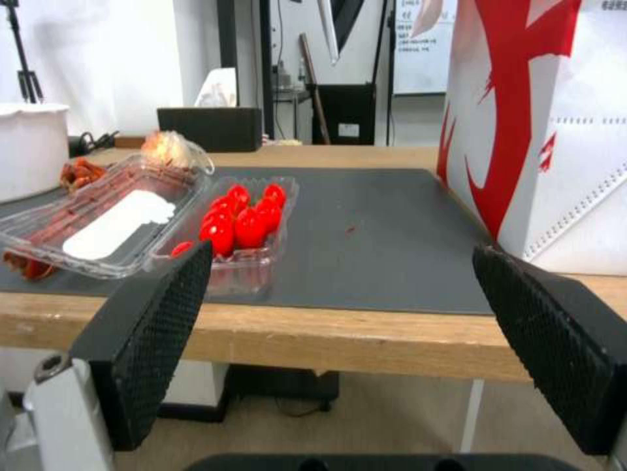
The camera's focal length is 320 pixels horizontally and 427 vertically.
please estimate depth for the spot at (429, 191)
Tell me briefly.
The camera depth at the spot at (429, 191) is 466 mm.
How far into the scene is the red-and-white takeout bag at (542, 131), counting from the camera? Use a full sentence.
The distance between the lens and the red-and-white takeout bag at (542, 131) is 242 mm.
I'd like the distance from the camera to the spot at (286, 375). Use a full sentence.
From the viewpoint of this photo, the spot at (286, 375) is 1237 mm away.
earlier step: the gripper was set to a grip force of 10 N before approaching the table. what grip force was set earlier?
10 N
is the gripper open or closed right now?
the gripper is open, with its two fingers spread wide apart.
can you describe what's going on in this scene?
a gripper is facing a wooden table with a dark grey mat on it. on the left there are clear plastic containers, one holding small red tomatoes, next to a white round tub, and on the right there's a big white paper item with red brush-style markings. behind the table there's a room with white walls and a whiteboard.
Which one is farther, camera-wise: the spot at (134, 186) or the spot at (68, 295)? Use a full sentence.
For the spot at (134, 186) versus the spot at (68, 295), the deeper object is the spot at (134, 186).
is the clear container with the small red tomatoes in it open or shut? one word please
open
